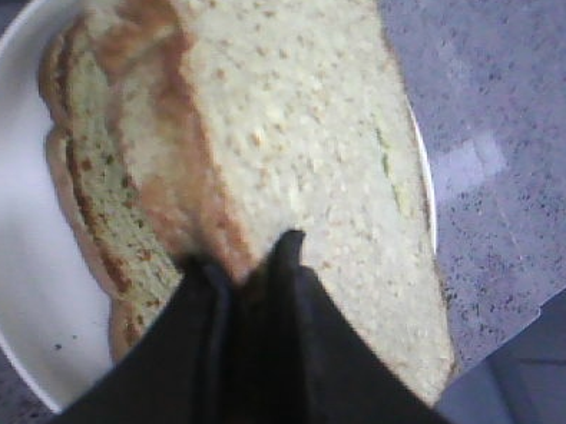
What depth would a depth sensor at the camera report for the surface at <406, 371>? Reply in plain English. Estimated at 17.0 cm.
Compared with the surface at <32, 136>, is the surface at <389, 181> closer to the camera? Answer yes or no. Yes
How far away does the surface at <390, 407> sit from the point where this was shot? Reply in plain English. 8.0 cm, roughly.
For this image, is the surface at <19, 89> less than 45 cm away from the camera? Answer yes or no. Yes
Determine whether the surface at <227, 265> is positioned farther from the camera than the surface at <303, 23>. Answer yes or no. No
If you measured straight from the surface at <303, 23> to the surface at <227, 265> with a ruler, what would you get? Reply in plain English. They're about 6.0 cm apart.
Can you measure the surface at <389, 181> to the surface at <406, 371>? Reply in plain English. About 4.5 cm, straight-line.
